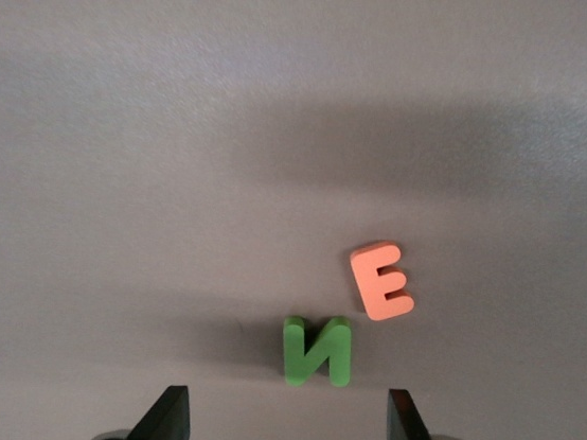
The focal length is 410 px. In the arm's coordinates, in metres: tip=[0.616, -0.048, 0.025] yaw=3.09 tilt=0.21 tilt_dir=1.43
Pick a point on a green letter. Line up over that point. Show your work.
Green letter: at (330, 347)
Spot straight below the gripper: (292, 377)
Gap right in the image: about 0.018 m
Gap up in the image: about 0.016 m
Image right, in the arm's axes = (cos(yaw), sin(yaw)) = (cos(3.09), sin(3.09)) = (-0.999, 0.052)
Image up, in the arm's axes = (-sin(yaw), cos(yaw)) = (-0.052, -0.999)
Move = gap right * image right + gap up * image up = 0.018 * (-0.999, 0.052) + 0.016 * (-0.052, -0.999) = (-0.019, -0.015) m
New position = tip + move = (0.616, -0.048) + (-0.019, -0.015) = (0.597, -0.063) m
Distance to move = sqrt((-0.019)^2 + (-0.015)^2) = 0.024 m
Already lined up (within 0.02 m)? 0.024 >= 0.02, so no
